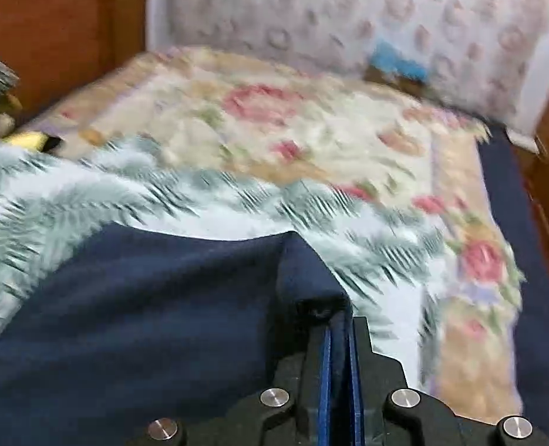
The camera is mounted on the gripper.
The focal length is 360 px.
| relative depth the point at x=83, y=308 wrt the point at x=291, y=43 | -166 cm |
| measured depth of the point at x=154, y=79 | 112 cm |
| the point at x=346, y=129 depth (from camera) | 102 cm |
